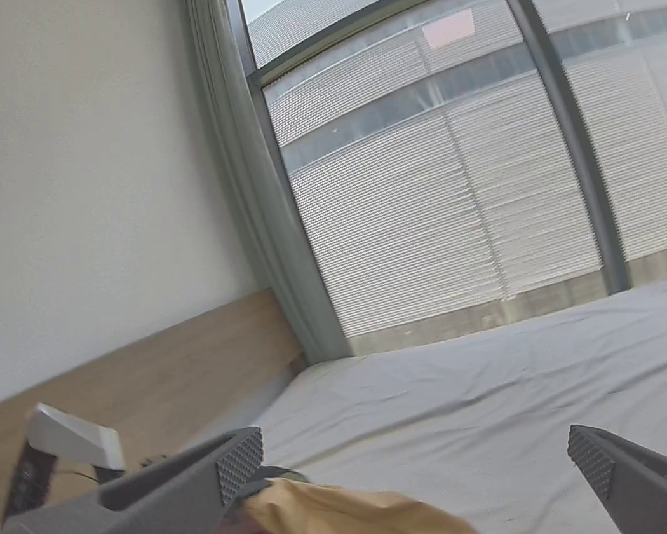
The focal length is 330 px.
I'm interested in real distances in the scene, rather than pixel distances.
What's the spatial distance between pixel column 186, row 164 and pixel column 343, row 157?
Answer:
2.6 ft
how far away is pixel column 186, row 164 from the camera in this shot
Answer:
5.4 ft
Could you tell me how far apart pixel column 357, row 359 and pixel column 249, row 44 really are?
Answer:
6.4 ft
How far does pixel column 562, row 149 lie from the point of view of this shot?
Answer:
3.9 ft
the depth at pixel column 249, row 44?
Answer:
6.0 ft
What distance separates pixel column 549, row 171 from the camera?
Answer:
4.0 ft
